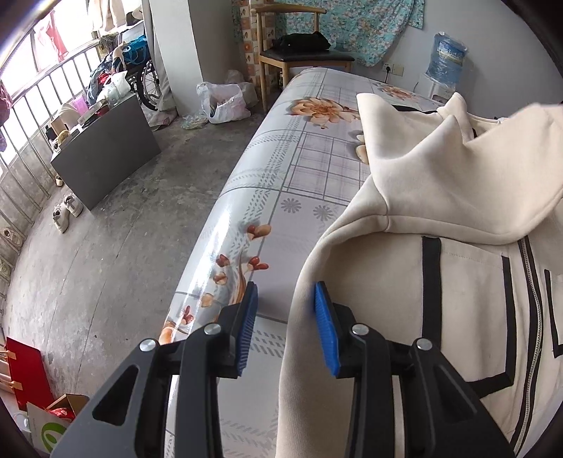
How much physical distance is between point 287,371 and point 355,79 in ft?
1.63

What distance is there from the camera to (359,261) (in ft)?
0.43

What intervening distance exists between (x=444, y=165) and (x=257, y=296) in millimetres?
178

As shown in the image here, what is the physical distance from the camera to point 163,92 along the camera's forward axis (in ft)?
3.41

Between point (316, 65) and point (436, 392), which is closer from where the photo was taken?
point (436, 392)

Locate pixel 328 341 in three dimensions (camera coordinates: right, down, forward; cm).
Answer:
(1.8, 4.1, 7.6)

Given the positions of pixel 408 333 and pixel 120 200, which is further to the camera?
pixel 120 200

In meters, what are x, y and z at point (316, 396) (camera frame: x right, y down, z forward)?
(0.018, 0.082, 0.090)

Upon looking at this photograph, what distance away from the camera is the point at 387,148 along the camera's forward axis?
172mm

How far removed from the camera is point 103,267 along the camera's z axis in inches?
25.67

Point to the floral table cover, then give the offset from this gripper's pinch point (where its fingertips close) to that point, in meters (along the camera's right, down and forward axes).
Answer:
(299,169), offset (0.016, -0.093, 0.049)

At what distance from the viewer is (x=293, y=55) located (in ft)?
2.30

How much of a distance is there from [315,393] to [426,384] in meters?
0.06

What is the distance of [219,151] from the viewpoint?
0.95 meters

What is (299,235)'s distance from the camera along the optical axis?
0.473ft

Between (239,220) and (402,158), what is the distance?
138mm

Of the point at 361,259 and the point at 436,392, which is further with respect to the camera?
the point at 361,259

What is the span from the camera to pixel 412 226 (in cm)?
13.7
